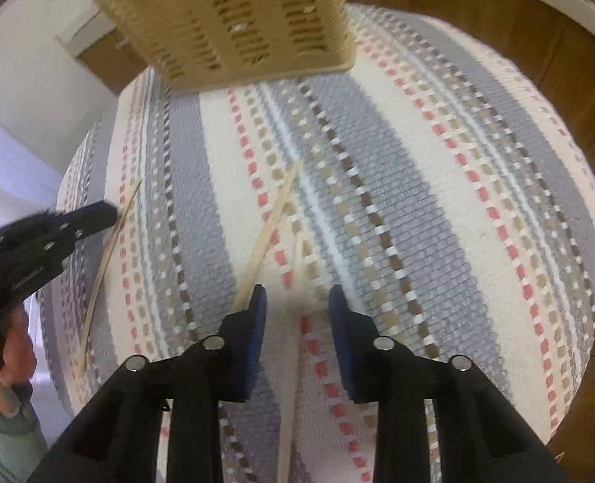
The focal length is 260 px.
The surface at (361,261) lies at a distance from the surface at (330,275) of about 2 cm.
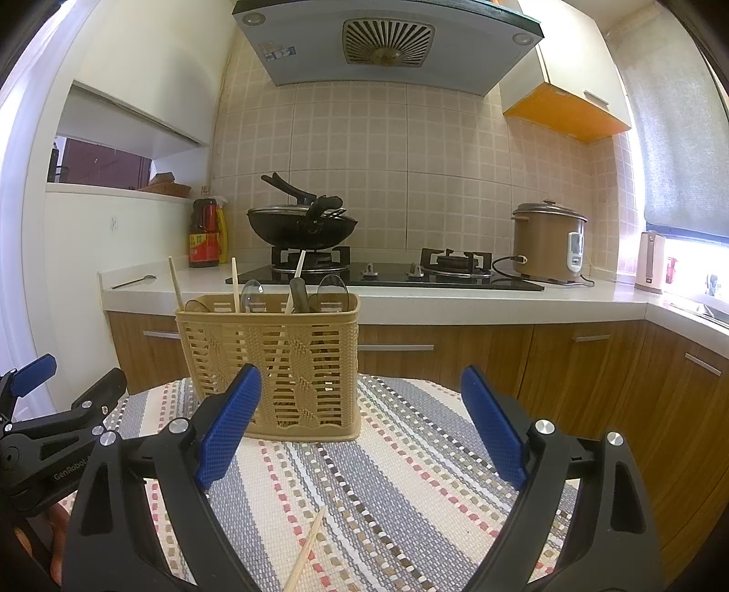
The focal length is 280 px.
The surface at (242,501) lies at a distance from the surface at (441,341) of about 41 cm.
